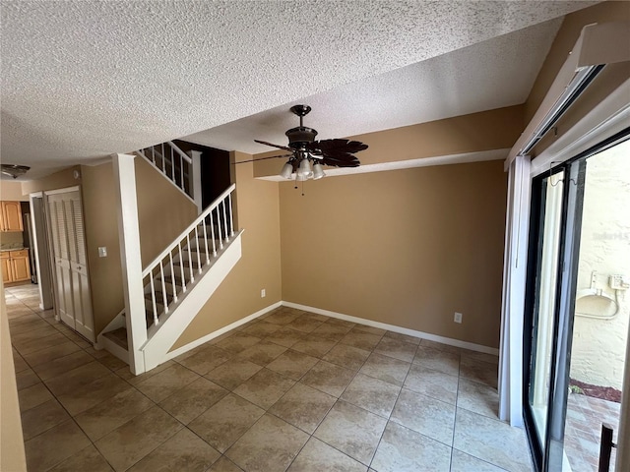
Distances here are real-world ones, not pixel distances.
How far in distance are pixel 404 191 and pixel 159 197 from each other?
3412 millimetres

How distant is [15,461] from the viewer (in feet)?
2.73

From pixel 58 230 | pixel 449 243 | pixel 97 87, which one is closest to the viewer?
pixel 97 87

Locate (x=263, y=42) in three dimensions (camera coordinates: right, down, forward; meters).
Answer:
(-0.19, -0.71, 0.94)

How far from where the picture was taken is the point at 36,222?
14.2 feet

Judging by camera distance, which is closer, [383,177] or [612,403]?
[612,403]

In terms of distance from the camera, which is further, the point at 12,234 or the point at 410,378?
the point at 12,234

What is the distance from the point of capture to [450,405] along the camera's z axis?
7.19 feet

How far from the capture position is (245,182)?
376 centimetres

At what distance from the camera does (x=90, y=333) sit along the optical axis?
330 cm

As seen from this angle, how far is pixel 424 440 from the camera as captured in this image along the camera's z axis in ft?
6.12

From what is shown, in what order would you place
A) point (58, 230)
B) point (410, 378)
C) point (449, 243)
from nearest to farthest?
point (410, 378) → point (449, 243) → point (58, 230)

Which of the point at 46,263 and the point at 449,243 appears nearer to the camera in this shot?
the point at 449,243

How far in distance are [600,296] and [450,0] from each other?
1507 mm

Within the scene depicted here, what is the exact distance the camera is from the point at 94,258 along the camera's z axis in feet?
10.4

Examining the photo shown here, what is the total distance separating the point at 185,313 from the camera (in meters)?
3.04

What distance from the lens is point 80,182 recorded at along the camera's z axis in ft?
10.1

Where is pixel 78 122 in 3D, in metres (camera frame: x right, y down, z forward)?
(-1.53, -0.73, 1.65)

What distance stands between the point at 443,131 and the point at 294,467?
2986 mm

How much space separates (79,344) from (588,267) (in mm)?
5028

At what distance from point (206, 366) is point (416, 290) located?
2.65m

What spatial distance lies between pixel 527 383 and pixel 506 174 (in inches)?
78.2

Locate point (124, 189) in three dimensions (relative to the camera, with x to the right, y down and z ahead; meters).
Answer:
(-1.87, -0.46, 2.52)
